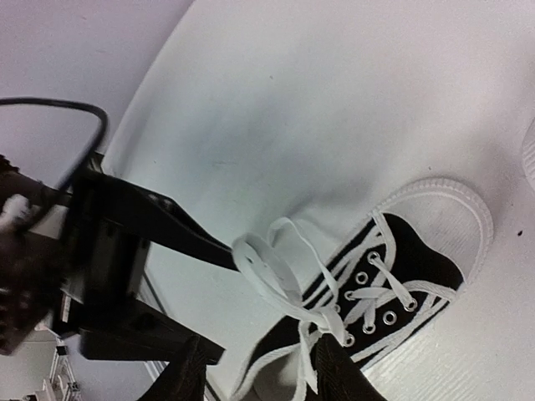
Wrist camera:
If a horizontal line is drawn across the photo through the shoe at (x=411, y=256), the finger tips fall below it.
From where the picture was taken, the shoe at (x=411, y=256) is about 6.5 inches away.
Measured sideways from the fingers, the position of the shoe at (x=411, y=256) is 3.7 inches right.
